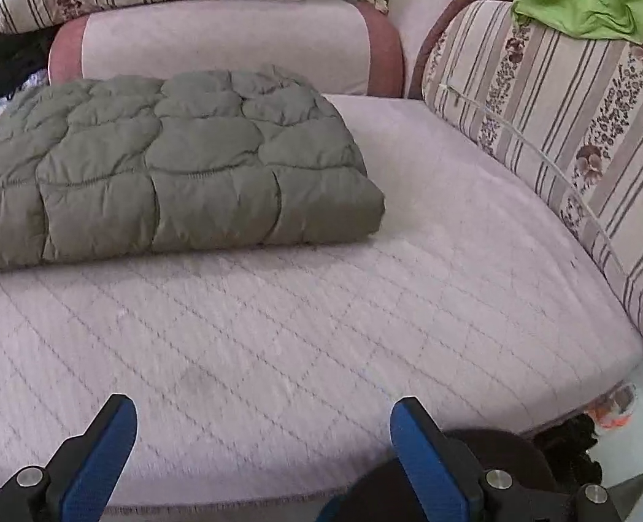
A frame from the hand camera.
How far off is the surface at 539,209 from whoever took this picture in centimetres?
About 52 cm.

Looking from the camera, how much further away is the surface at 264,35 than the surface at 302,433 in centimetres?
About 47 cm.

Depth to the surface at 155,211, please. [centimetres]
About 28 cm.

